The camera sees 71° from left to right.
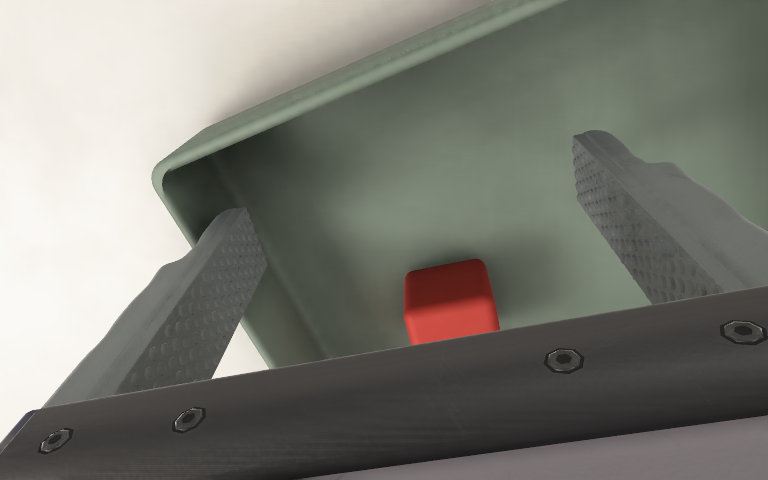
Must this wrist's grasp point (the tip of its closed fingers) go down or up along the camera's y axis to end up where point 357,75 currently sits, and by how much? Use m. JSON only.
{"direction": "up", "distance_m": 0.035}

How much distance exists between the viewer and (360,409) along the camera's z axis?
0.222ft

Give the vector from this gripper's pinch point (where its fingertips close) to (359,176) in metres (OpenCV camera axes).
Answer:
(-0.018, -0.012, 0.024)

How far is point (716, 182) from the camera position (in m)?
0.204

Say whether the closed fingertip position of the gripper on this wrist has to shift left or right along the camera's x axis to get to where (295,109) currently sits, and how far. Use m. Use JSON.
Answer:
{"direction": "left", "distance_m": 0.035}

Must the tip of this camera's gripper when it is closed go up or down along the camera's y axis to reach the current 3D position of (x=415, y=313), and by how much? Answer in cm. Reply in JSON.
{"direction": "down", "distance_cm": 3.9}

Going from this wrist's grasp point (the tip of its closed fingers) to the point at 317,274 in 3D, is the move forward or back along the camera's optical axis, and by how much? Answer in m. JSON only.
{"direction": "forward", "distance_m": 0.045}

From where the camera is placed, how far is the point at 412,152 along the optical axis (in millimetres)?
204

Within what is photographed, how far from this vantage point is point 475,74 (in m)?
0.190

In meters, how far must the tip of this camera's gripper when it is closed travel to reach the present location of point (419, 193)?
0.027

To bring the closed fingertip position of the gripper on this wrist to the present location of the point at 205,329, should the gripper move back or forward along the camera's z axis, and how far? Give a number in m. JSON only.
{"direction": "back", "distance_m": 0.041}

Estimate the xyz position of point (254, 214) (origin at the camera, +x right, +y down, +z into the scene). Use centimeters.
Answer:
(-5.2, -1.0, 21.9)

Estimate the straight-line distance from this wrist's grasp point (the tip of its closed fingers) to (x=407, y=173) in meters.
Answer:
0.026

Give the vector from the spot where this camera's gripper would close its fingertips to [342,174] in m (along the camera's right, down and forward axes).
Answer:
(-0.025, -0.013, 0.024)

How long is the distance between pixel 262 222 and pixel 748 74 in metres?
0.185

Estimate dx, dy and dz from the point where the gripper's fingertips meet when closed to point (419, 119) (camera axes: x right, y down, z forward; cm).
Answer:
(0.4, -3.2, 1.3)

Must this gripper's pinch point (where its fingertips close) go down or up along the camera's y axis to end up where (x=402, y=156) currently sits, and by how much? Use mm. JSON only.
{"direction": "up", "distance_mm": 19}

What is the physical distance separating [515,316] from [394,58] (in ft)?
0.424

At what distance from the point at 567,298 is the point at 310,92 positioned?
0.454ft

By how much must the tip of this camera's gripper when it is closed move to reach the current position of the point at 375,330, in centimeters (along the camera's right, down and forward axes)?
(-1.2, 5.3, 5.6)
